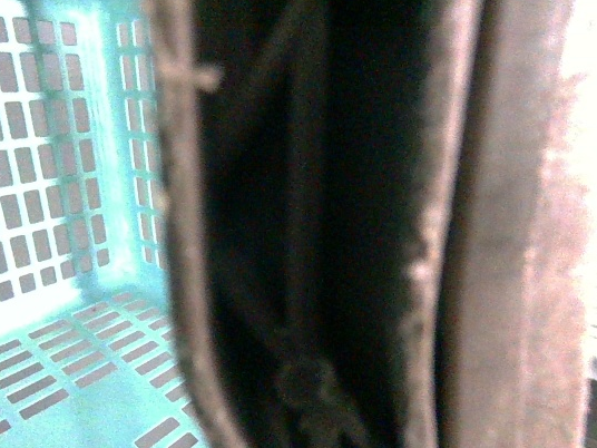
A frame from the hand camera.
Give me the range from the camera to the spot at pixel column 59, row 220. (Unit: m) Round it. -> About 0.30 meters.
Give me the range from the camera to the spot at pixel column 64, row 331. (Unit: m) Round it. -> About 0.29 meters.
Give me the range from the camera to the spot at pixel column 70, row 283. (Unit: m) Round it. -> About 0.32 meters.
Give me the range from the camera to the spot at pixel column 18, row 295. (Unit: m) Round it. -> About 0.29 meters.
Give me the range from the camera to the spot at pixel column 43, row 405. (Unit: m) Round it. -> About 0.24 meters.
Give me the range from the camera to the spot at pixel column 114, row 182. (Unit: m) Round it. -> About 0.32 meters.
